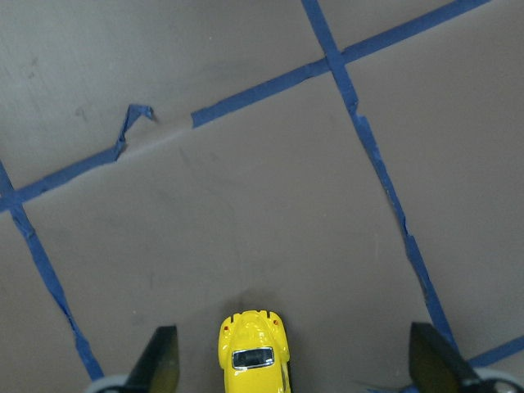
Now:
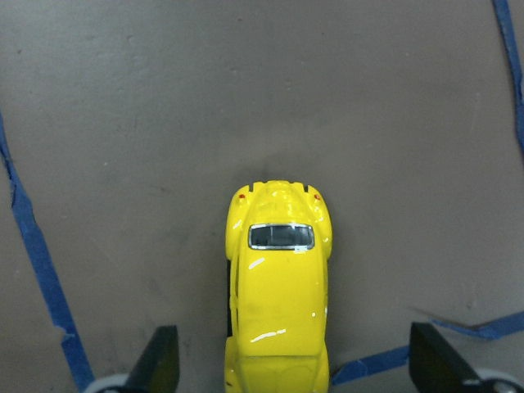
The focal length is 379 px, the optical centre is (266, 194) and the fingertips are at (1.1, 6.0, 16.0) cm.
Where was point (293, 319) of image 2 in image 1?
out of view
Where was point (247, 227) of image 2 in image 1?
[231, 352]
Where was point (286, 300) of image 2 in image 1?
out of view
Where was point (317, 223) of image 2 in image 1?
[276, 342]
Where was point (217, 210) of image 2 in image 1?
[212, 332]
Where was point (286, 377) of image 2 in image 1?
out of view
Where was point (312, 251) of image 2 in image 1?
[273, 366]
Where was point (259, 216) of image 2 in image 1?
[238, 344]
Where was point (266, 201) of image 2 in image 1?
[242, 332]
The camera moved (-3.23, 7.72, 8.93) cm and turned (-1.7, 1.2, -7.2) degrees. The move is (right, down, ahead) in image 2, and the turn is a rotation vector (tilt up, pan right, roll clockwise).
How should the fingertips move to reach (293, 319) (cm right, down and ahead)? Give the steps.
Same point in image 1: out of view, so can't triangulate
Depth by eye ≈ 14.7 cm
Right of the camera = (x - centre x) × depth / focal length = (293 - 266) × 14.7 / 379 = 1.0 cm
Down from the camera = (y - centre y) × depth / focal length = (319 - 194) × 14.7 / 379 = 4.8 cm
Offset = (right, down, depth) - fingertips = (1.0, 4.8, 14.7) - (1.1, 6.0, 16.0) = (-0.1, -1.2, -1.3) cm
Between the fingers? maybe
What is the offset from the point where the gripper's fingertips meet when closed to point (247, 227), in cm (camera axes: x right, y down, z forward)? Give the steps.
Same point in image 1: (231, 352)
Lens distortion: small
Corrected for the turn = (231, 352) rotated by (1.7, -1.2, 7.2) degrees = (205, 333)
Parallax in y = 333 - 227 = 106 px
Pixels from centre = 333 - 194 = 139 px
Depth = (focal length × move down - pixels from centre × move ahead) / parallax = (379 × 7.72 - 139 × 8.93) / 106 = (2925.88 - 1241.27) / 106 = 1684.61 / 106 = 15.9 cm
Right of the camera = (x - centre x) × depth / focal length = (247 - 266) × 15.9 / 379 = -0.8 cm
Down from the camera = (y - centre y) × depth / focal length = (227 - 194) × 15.9 / 379 = 1.4 cm
Offset = (right, down, depth) - fingertips = (-0.8, 1.4, 15.9) - (1.1, 6.0, 16.0) = (-1.9, -4.6, -0.1) cm
Between the fingers? no
